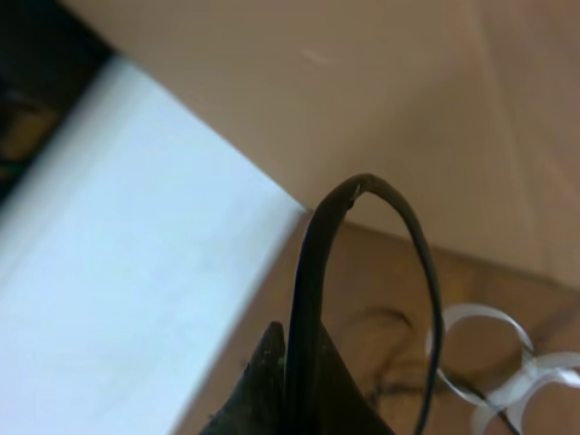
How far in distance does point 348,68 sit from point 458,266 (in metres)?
0.335

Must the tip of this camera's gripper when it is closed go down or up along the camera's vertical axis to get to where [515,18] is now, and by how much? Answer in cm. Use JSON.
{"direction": "up", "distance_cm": 13.5}

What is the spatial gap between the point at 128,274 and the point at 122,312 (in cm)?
5.3

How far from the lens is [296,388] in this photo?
0.066 m

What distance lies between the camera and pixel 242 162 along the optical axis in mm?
613

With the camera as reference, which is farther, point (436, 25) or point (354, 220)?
point (354, 220)

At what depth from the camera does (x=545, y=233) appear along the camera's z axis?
1.215 feet

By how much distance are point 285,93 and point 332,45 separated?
0.318ft

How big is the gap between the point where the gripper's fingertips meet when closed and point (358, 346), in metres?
0.476

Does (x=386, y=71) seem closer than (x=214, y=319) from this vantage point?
Yes

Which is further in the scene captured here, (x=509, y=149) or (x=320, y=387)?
(x=509, y=149)

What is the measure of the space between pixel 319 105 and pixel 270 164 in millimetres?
220

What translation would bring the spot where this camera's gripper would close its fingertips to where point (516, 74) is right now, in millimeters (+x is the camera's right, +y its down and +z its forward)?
(133, -117, 132)

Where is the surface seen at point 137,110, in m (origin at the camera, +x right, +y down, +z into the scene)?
(-0.194, -0.136, 0.494)

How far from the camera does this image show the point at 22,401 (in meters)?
0.468

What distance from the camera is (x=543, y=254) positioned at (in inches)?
15.97

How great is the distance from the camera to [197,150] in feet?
1.833

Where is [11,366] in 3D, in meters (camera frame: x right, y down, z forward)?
(-0.328, 0.176, 0.454)

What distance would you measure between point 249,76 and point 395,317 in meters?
0.360

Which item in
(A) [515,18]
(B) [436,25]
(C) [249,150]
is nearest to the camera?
(A) [515,18]

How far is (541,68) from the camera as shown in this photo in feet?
0.709

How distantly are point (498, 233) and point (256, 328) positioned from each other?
0.398 meters

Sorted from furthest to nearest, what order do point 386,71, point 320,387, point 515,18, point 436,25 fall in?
point 386,71 → point 436,25 → point 515,18 → point 320,387

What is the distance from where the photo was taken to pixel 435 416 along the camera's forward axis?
0.448 meters

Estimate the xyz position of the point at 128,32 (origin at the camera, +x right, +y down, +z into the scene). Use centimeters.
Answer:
(-17.3, -19.9, 41.5)

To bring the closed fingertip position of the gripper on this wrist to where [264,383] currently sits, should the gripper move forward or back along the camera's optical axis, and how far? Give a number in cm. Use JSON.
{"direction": "back", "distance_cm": 3.1}

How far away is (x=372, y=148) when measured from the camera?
1.264ft
